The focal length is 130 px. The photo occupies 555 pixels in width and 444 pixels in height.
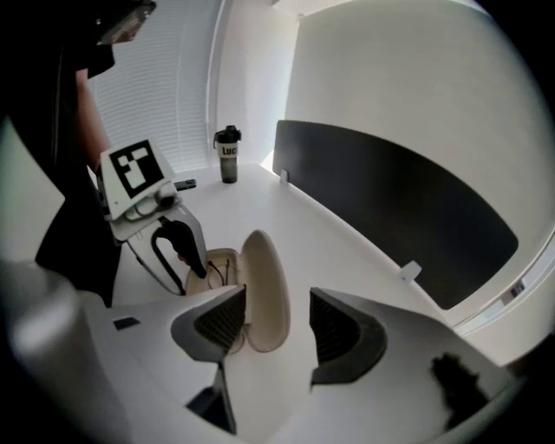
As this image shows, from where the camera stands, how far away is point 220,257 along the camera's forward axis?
0.746 feet

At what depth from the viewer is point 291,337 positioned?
157 mm

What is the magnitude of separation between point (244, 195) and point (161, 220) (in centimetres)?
31.8

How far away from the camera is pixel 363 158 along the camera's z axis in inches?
10.45

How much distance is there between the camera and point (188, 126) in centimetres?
49.6

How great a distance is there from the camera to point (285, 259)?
0.268 m

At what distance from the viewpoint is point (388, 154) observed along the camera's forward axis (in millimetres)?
216

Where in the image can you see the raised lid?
[265, 285]

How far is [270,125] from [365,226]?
77.2 centimetres

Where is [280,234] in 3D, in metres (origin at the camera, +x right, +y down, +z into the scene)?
(0.003, 0.032, 0.322)

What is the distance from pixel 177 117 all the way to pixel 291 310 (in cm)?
87.7

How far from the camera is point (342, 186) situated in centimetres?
34.1

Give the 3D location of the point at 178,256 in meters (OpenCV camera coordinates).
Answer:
(-0.177, 0.060, 0.192)

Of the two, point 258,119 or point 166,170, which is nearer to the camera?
point 166,170

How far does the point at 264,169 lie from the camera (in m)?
0.689

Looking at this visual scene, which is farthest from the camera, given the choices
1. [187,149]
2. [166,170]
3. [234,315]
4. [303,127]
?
[187,149]

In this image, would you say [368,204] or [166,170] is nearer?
[166,170]

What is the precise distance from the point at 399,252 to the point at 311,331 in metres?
0.275
